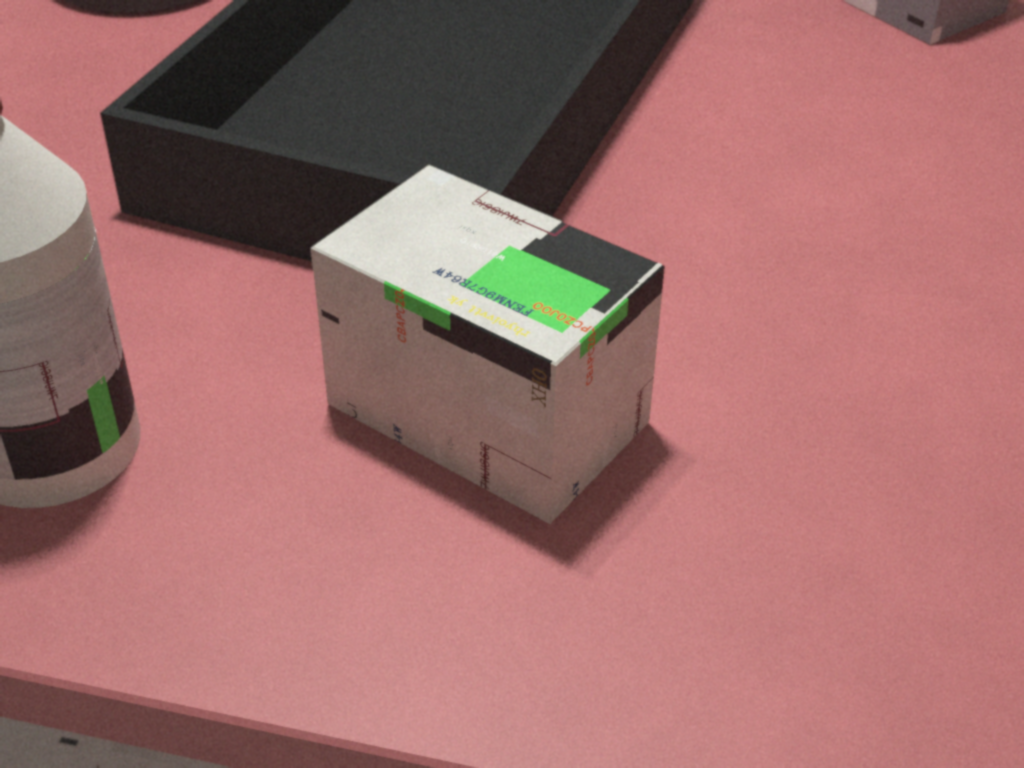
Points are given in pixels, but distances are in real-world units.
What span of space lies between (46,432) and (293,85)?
30.8 centimetres

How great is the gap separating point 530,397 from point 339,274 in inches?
3.44

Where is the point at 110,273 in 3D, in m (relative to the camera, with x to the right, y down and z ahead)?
(-0.180, -0.050, 0.634)

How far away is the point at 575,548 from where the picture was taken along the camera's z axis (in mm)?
514

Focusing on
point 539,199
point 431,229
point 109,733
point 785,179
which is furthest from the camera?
point 785,179

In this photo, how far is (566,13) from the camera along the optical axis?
816mm

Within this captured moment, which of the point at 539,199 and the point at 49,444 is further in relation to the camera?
the point at 539,199

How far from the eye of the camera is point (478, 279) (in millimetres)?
504

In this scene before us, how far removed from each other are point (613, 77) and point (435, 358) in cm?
25.9

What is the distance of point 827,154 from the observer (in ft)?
2.337

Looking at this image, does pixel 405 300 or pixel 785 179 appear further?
pixel 785 179

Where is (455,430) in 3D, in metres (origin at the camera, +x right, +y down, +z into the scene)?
(-0.021, 0.017, 0.526)

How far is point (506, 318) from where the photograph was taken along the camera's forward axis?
19.20 inches

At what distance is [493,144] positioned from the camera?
0.711m

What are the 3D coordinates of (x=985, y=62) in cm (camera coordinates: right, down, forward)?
(26.2, -17.8, 78.3)

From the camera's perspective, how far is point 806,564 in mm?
510

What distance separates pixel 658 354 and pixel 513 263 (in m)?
0.109

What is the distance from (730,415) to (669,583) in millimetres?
93

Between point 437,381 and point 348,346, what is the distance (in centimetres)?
4.4

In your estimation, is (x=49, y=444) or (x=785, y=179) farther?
(x=785, y=179)

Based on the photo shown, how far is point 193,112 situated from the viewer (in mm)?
694

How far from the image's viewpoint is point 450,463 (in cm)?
54.0

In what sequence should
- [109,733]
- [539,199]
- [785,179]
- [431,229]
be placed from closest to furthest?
[109,733] < [431,229] < [539,199] < [785,179]
